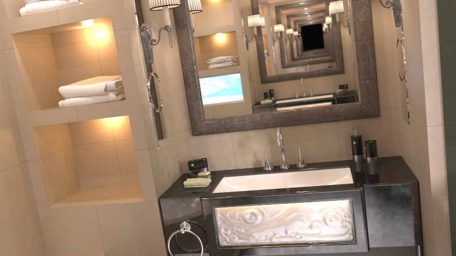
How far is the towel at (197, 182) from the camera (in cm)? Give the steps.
Endpoints: (183, 182), (211, 182)
Real size ≈ 16.0 cm
Size in the image = 211 - 183 = 28 px
Focal length ≈ 450 px
Depth = focal length * real size / size in the image = 450 * 16.0 / 28 = 257.1 cm
